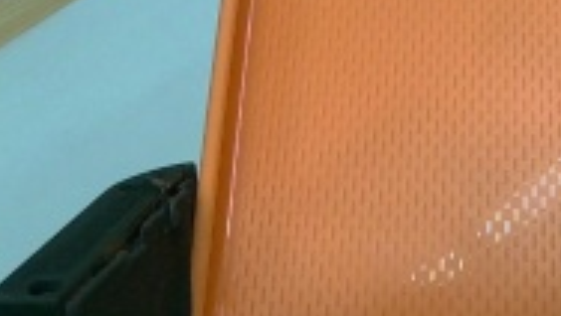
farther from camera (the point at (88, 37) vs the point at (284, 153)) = the point at (88, 37)
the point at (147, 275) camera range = 8.2 cm
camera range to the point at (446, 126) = 9.6 cm
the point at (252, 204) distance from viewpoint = 9.8 cm
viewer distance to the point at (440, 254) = 9.1 cm
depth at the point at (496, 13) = 10.0 cm
